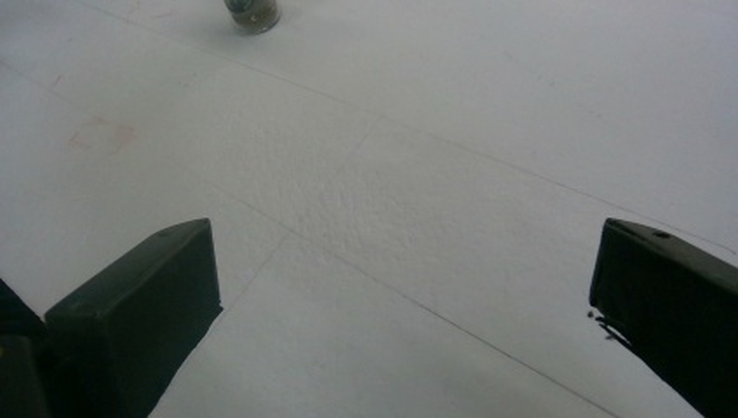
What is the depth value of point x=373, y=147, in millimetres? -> ~230 millimetres
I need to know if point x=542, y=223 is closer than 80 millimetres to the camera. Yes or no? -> No
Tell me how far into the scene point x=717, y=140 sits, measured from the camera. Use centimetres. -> ~20.4 centimetres
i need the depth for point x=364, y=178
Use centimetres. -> ~21.9 centimetres
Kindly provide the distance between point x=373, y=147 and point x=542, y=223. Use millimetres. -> ~104 millimetres
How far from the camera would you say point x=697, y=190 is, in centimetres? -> ~19.0 centimetres
